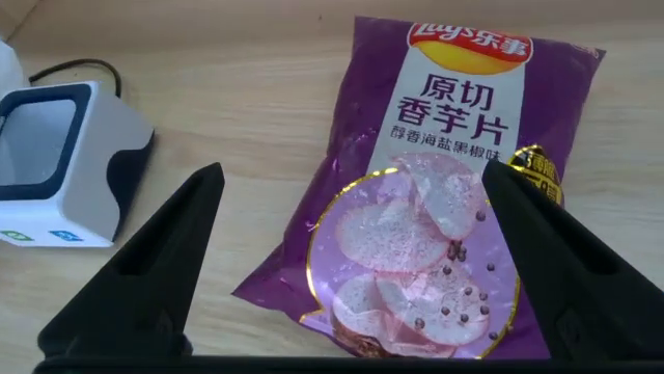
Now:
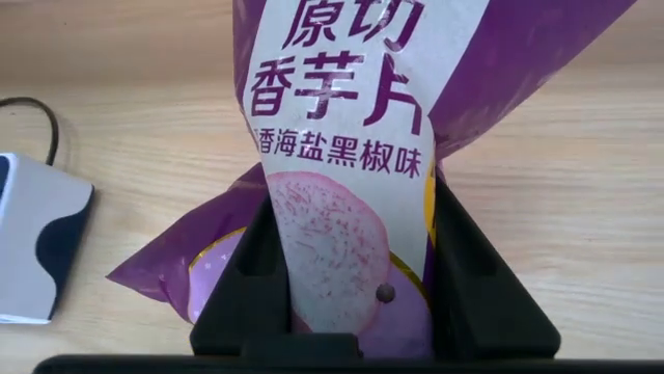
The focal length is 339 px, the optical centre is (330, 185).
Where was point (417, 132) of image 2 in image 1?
moved
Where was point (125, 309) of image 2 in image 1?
hidden
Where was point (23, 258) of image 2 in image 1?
[95, 178]
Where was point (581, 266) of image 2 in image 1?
[638, 189]
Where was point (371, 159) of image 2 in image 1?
moved
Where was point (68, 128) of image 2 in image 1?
[128, 84]
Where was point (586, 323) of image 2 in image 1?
[647, 239]
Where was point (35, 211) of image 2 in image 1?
[107, 138]
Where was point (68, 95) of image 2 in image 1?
[129, 57]
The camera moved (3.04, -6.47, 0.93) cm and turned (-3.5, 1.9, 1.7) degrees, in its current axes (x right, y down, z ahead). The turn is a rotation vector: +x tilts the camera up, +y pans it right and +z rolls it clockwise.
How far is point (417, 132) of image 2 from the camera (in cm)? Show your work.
Match in image 1: it moved, so can't triangulate
Depth by eye ≈ 8.0 cm
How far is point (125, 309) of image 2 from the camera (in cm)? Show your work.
Match in image 1: hidden, so can't triangulate
Depth by eye ≈ 24.3 cm
